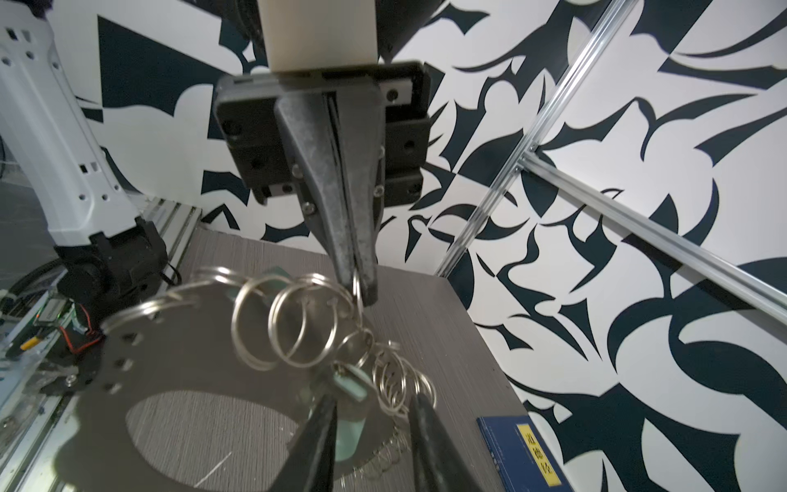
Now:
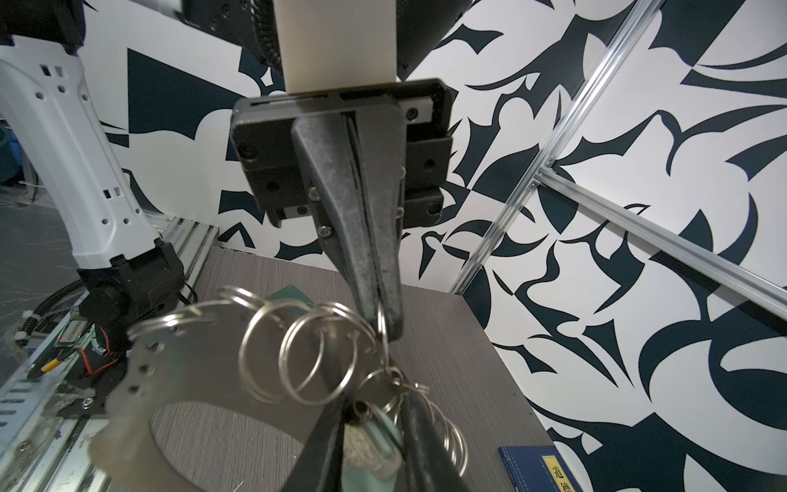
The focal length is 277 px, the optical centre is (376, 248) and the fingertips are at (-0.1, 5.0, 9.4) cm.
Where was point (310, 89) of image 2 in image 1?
[293, 68]
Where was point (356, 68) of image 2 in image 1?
[338, 48]
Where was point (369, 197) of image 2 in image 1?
[348, 173]
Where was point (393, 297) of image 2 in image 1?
[368, 264]
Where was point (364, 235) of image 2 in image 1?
[342, 209]
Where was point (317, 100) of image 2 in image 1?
[299, 80]
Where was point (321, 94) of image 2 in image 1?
[304, 74]
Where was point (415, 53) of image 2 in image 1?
[401, 33]
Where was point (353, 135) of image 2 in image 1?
[333, 114]
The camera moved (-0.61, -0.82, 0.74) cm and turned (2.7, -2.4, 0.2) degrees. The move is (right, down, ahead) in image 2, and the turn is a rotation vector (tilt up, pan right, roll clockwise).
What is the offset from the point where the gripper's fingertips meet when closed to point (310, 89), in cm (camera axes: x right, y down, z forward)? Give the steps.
In image 1: (293, 68)
Lens distortion: small, but non-square pixels can throw off triangulation
Depth by eye: about 12.6 cm
Right of the camera: about -3.0 cm
Down from the camera: about -6.8 cm
From the fingertips = (right, down, depth) - fingertips = (-3.0, -6.8, 12.6) - (-0.1, 5.0, 9.4) = (-2.9, -11.8, 3.2) cm
Between the fingers? no
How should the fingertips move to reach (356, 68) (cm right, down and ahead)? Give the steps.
In image 1: (338, 48)
Lens distortion: small
Corrected for the turn = (338, 48) rotated by (-2.7, 2.4, -0.2) degrees = (350, 68)
Shift in x = 350 - 356 = -6 px, too small to triangulate
Depth by eye: about 12.2 cm
Right of the camera: about -0.8 cm
Down from the camera: about -7.5 cm
From the fingertips = (right, down, depth) - fingertips = (-0.8, -7.5, 12.2) - (-0.1, 5.0, 9.4) = (-0.7, -12.5, 2.8) cm
Between the fingers? no
